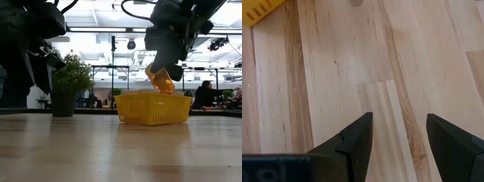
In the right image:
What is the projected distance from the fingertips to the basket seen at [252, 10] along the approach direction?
About 6.8 cm

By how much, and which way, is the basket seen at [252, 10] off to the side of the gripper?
13.2 cm to the left

